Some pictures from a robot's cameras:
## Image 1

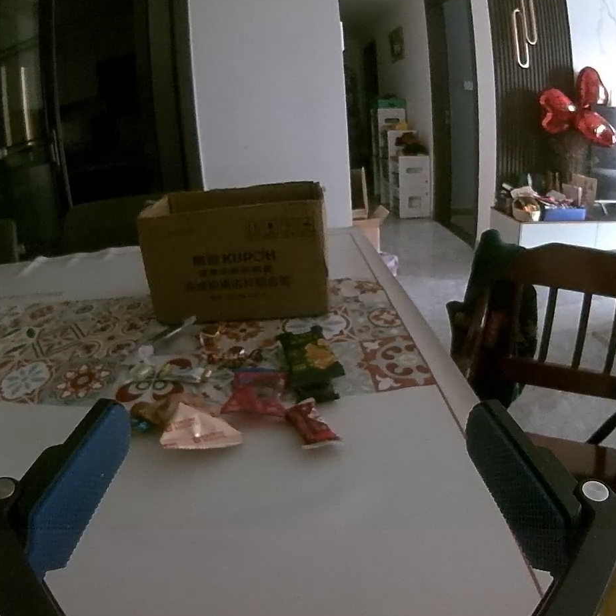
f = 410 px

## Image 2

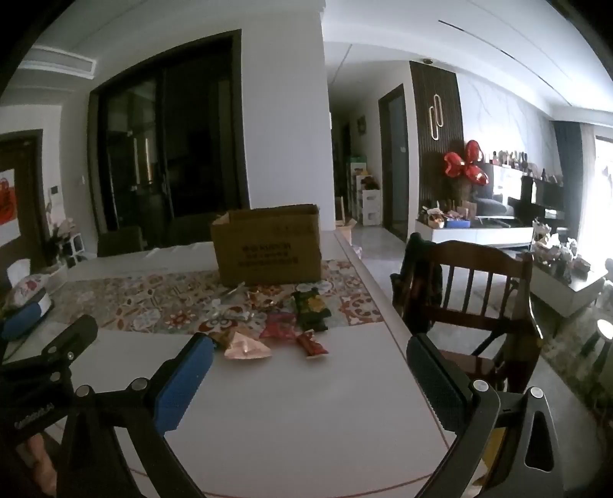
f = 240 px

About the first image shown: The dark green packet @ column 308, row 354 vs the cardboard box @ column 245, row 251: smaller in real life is the dark green packet.
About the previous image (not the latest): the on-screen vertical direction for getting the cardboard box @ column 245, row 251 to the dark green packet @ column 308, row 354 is down
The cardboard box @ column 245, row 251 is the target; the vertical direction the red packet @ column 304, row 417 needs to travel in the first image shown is up.
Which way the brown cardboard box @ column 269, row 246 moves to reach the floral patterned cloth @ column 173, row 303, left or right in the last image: left.
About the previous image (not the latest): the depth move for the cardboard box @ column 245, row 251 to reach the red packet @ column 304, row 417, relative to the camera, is closer
